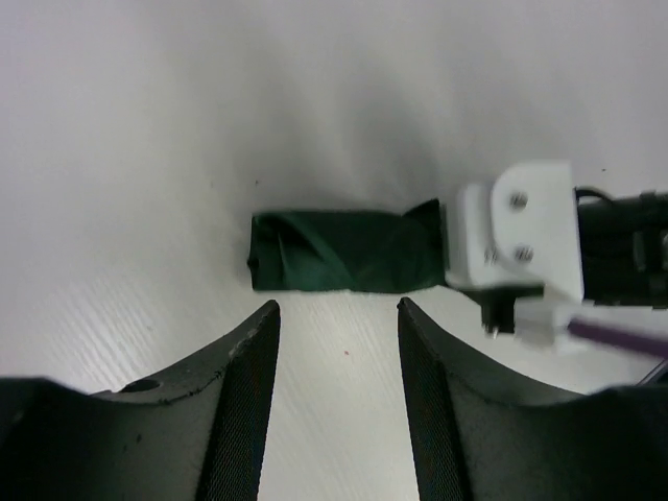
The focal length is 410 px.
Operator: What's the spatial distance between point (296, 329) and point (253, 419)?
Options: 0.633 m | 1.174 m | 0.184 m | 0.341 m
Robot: 0.184 m
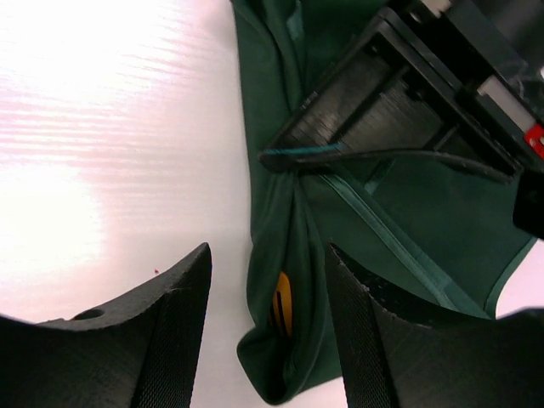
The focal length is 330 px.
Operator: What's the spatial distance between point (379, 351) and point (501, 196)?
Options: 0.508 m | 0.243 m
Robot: 0.243 m
